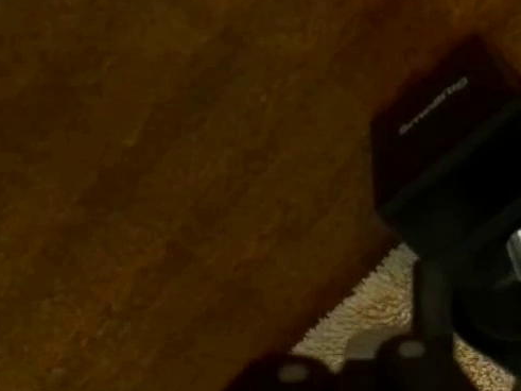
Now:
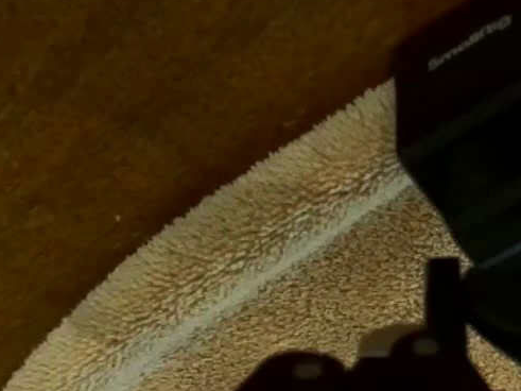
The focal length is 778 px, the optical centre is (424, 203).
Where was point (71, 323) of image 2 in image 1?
out of view
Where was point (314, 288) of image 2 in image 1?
out of view
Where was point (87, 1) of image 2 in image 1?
[166, 228]
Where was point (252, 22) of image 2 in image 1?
[303, 223]
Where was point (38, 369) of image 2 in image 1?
out of view
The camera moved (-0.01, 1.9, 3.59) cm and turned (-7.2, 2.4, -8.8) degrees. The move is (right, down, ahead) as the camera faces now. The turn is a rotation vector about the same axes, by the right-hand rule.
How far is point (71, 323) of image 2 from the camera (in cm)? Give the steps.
Match in image 1: out of view, so can't triangulate
Estimated depth ~ 28.2 cm
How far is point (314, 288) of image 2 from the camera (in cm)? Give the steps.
Match in image 1: out of view, so can't triangulate
Estimated depth ~ 27.5 cm
